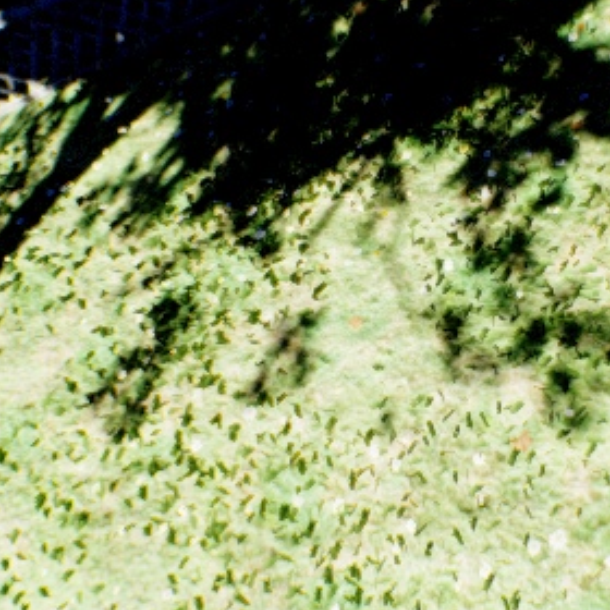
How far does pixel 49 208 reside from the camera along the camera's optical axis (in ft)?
25.6

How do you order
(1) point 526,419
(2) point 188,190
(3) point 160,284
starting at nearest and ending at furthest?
(1) point 526,419 < (3) point 160,284 < (2) point 188,190

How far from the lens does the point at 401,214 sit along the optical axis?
17.9 ft

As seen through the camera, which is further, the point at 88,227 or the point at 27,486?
the point at 88,227

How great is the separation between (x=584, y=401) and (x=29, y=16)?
7.17 m

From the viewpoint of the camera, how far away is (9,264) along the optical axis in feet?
24.8

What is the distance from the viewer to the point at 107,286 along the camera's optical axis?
678 cm

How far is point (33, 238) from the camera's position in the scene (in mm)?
7702

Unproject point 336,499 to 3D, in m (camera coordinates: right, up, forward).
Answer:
(0.24, -1.25, 4.57)

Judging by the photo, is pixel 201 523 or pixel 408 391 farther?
pixel 201 523

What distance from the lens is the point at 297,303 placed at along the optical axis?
556 cm

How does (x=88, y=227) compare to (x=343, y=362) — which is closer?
(x=343, y=362)

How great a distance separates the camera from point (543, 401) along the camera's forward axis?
4172 mm

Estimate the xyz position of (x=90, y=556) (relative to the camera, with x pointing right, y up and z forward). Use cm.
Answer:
(-145, -178, 542)

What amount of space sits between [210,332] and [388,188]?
185cm

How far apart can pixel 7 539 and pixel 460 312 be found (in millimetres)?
3860

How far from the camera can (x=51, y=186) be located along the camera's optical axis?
8.03 metres

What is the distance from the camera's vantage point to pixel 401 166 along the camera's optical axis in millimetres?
5689

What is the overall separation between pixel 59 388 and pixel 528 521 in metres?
4.18

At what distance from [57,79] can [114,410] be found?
4.95 m

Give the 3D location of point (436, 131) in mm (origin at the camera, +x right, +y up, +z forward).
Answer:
(1107, 1436, 5615)

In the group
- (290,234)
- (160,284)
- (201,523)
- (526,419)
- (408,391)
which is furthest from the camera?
(160,284)

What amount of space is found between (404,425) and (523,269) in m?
1.36
